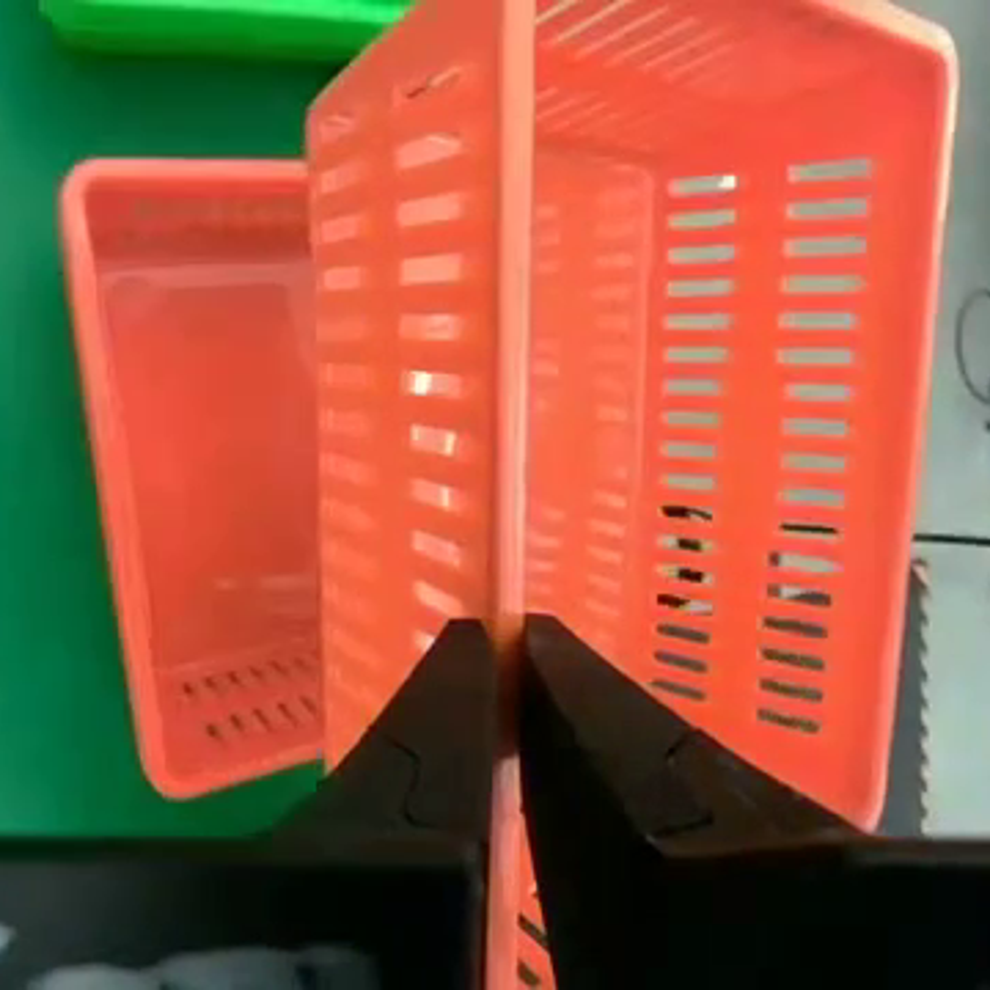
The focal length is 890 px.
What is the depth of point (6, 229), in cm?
24.3
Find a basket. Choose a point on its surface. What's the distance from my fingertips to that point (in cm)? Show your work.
Where the fingertips would meet: pixel (495, 655), depth ≈ 10.9 cm
Basket: pixel (180, 229), depth ≈ 23.3 cm
Forward = object depth - fingertip depth = 23.3 - 10.9 = 12.4 cm
Right of the fingertips ≈ -7.1 cm
Down from the fingertips ≈ -9.0 cm
Total distance = √(forward² + right² + down²) = √(12.4² + (-7.1)² + (-9.0)²) = 16.9 cm
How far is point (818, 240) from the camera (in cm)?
16.5
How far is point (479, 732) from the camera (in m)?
0.074
